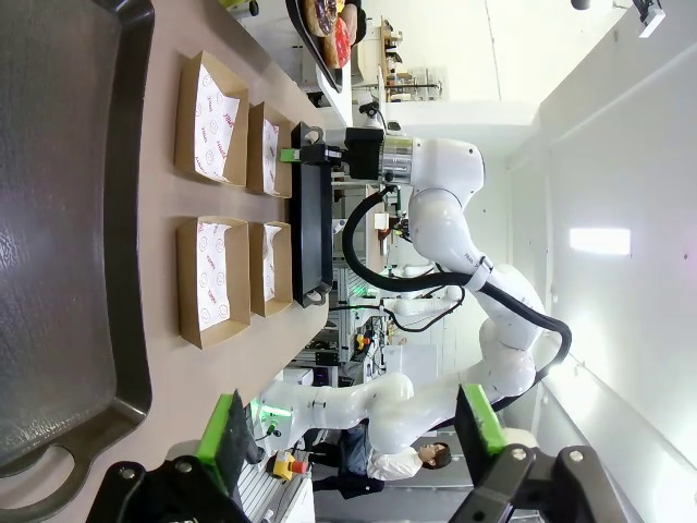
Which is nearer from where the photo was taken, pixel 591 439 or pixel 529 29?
pixel 591 439

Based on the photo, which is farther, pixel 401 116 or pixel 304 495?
pixel 401 116

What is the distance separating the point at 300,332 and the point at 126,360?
55.3cm

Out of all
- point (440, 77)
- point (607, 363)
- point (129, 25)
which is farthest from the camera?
point (440, 77)

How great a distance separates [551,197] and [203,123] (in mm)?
3908

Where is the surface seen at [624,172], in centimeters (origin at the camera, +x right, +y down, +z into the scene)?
(195.2, -66.3, 224.6)

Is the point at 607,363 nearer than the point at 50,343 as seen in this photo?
No

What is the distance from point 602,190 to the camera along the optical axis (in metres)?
2.59

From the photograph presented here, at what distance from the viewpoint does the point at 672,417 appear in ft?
5.24

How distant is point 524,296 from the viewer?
23.56 inches

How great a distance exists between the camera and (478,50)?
3608mm

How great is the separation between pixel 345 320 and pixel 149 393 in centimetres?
221.8

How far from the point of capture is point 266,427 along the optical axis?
94.0 centimetres

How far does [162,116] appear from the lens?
14.15 inches

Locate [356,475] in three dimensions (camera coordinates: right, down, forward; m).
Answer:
(0.076, 1.734, 2.970)

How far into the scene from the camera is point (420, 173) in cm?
63.0

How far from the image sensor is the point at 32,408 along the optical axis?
199 mm

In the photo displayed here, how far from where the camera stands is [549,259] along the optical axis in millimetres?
3714

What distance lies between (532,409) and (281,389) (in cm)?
394.3

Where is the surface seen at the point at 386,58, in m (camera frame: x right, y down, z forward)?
(0.419, -2.267, 3.875)

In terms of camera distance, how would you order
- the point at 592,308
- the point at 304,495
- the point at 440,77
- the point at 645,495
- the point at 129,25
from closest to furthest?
the point at 129,25, the point at 304,495, the point at 645,495, the point at 592,308, the point at 440,77

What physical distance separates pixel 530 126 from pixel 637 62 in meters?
2.03

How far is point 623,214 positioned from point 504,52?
2.27 meters
